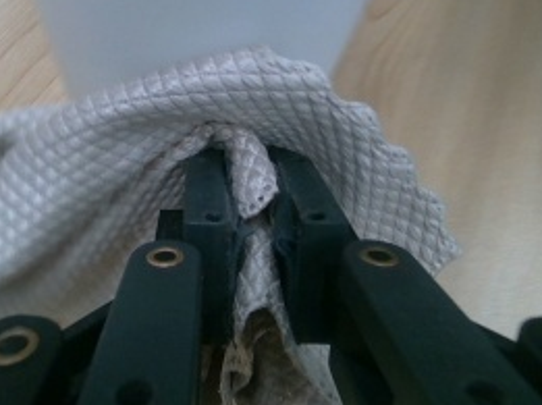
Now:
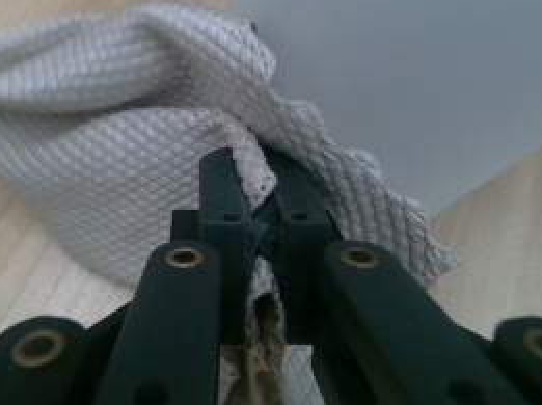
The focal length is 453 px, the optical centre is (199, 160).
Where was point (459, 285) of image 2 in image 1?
hidden
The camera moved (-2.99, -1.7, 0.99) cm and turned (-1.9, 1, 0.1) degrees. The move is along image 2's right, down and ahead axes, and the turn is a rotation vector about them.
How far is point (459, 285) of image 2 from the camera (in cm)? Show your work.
Same point in image 1: hidden, so can't triangulate
Depth by eye ≈ 14.9 cm
